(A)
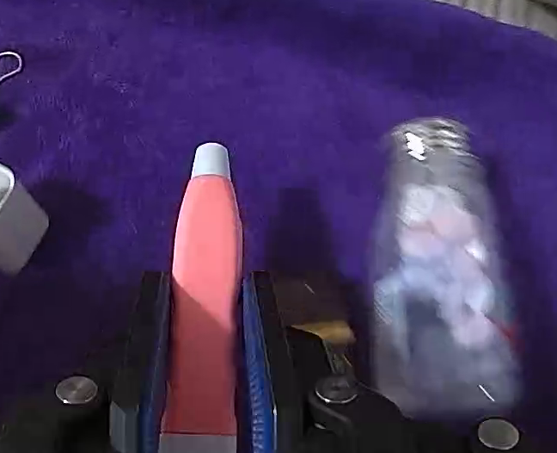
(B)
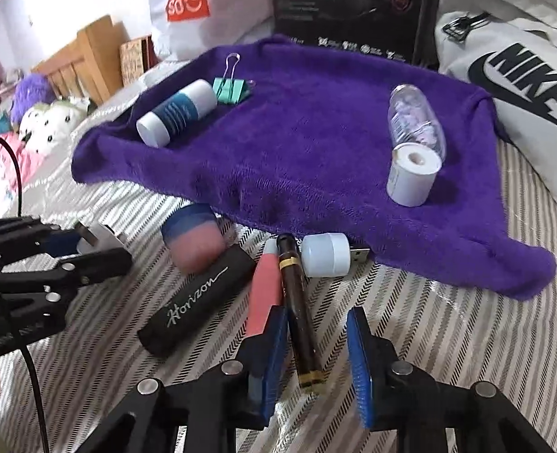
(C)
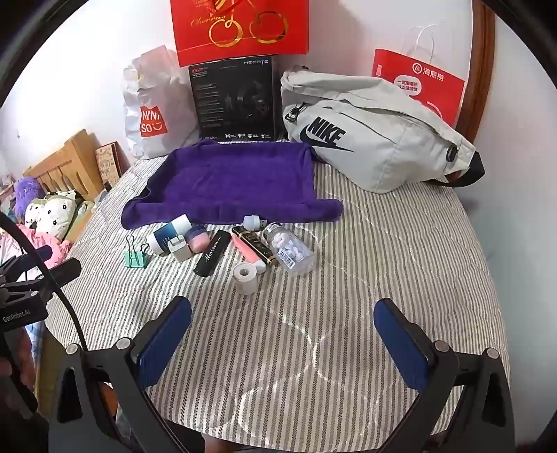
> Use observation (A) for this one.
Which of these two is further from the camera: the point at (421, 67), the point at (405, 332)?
point at (421, 67)
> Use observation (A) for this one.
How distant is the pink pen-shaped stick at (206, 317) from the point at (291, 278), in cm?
3.5
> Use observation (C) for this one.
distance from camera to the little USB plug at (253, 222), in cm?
31.8
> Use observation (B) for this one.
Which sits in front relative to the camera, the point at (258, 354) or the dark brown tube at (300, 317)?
point at (258, 354)
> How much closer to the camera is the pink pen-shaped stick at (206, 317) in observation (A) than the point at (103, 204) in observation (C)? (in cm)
28.9
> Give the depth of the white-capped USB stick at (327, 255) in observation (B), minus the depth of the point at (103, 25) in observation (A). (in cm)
-6.3
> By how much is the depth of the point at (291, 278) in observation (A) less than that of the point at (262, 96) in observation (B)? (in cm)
11.8
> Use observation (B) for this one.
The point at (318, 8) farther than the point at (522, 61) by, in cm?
15.2
